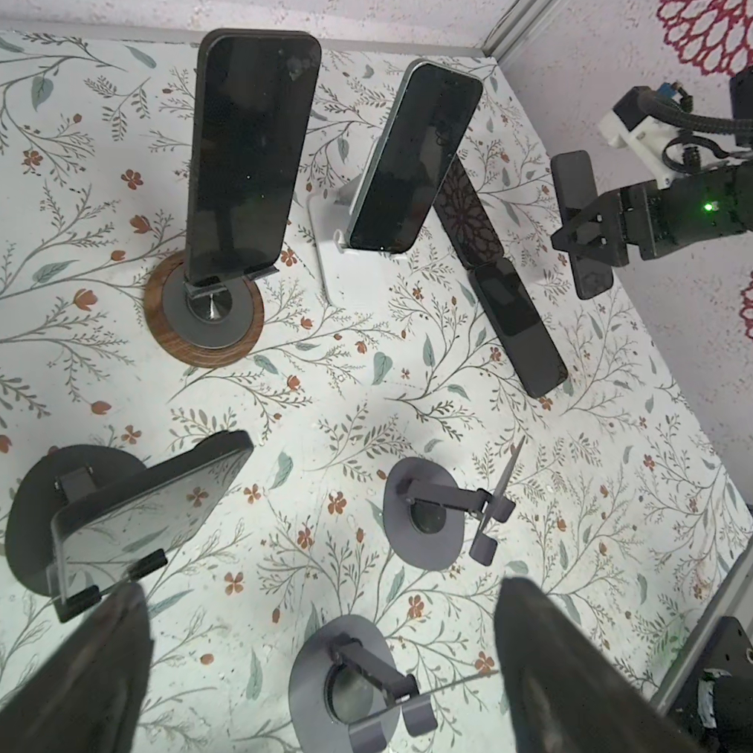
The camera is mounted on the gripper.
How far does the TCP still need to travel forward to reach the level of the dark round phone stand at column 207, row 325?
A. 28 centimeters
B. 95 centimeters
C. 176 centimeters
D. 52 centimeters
A
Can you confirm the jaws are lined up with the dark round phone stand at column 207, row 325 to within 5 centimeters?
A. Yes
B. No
B
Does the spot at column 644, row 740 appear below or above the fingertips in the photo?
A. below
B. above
A
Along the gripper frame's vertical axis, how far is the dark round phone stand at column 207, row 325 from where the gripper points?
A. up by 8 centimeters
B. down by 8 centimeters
B
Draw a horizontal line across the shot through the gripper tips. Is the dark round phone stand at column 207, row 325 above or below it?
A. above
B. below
A
